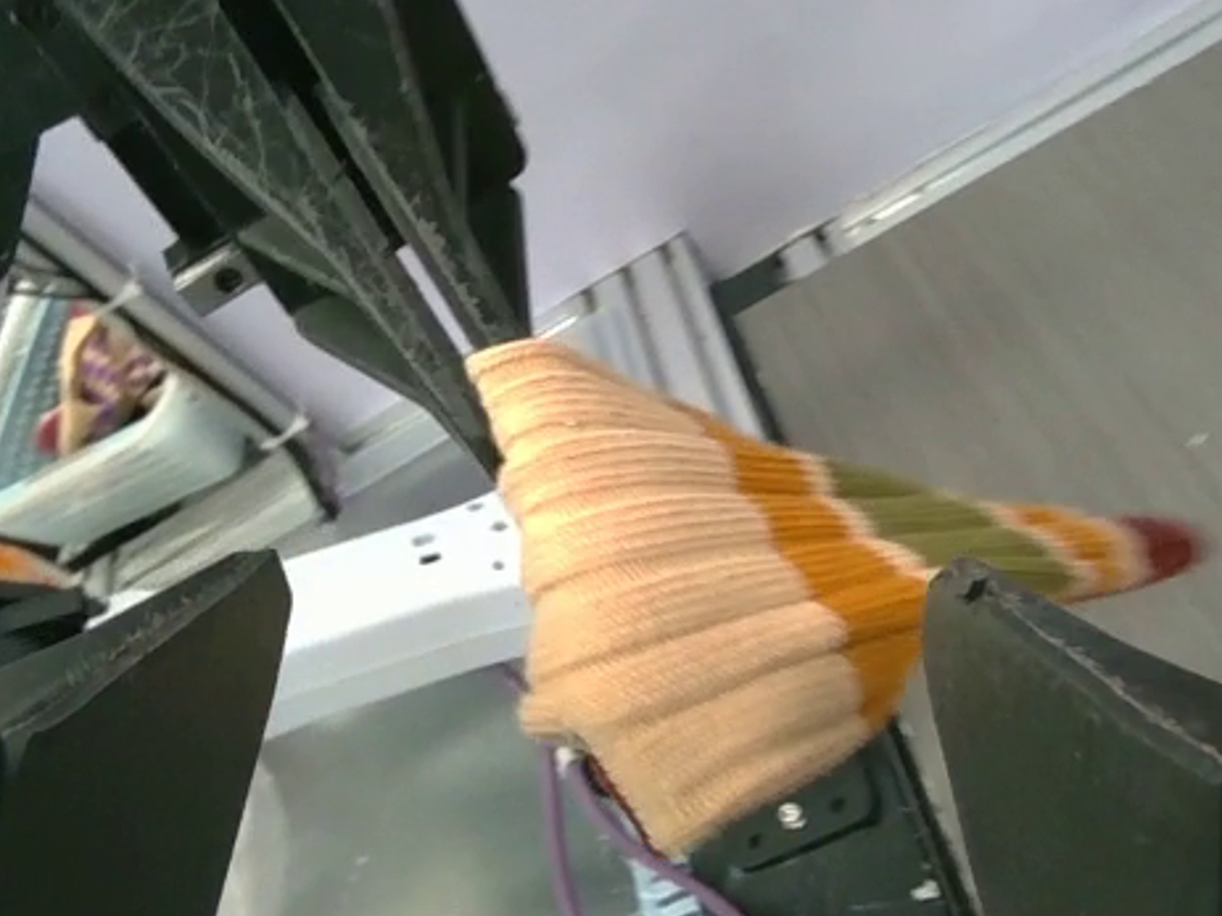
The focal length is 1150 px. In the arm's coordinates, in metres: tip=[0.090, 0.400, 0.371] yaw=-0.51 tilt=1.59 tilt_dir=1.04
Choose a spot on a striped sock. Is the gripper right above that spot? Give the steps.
Striped sock: pixel (735, 555)
Spot straight below the gripper: (617, 597)
Gap right in the picture ≈ 0.013 m
Gap up in the picture ≈ 0.008 m
Picture right, in the arm's axes = (cos(yaw), sin(yaw)) = (cos(-0.51), sin(-0.51)) = (0.873, -0.488)
Picture up, in the arm's axes = (-sin(yaw), cos(yaw)) = (0.488, 0.873)
Move = gap right * picture right + gap up * picture up = 0.013 * (0.873, -0.488) + 0.008 * (0.488, 0.873) = (0.015, 0.001) m
Target = tip + move = (0.090, 0.400) + (0.015, 0.001) = (0.105, 0.401) m
Length of the move = sqrt(0.015^2 + 0.001^2) = 0.015 m
Lined up (within 0.02 m)? 0.015 < 0.02, so yes
